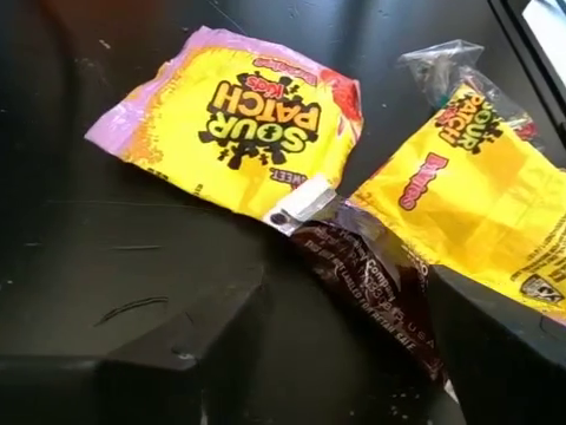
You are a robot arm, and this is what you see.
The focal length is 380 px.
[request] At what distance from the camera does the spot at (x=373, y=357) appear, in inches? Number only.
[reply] 4.3
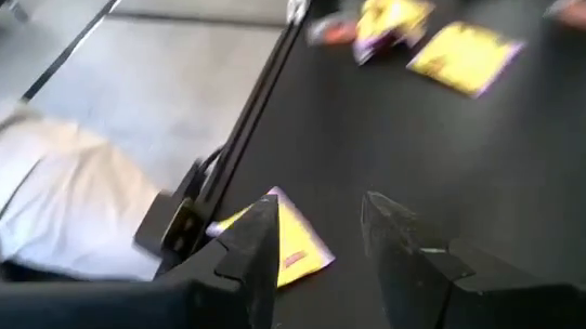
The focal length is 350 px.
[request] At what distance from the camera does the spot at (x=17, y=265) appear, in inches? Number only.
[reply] 23.3
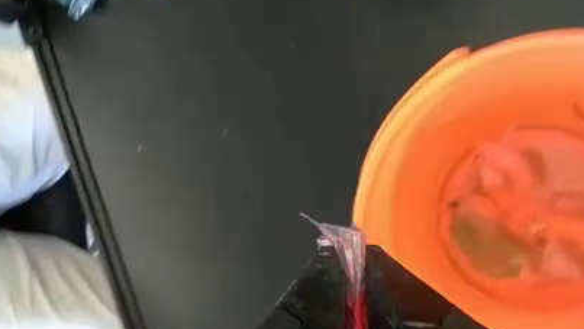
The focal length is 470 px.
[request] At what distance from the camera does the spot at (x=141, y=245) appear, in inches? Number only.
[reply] 14.6
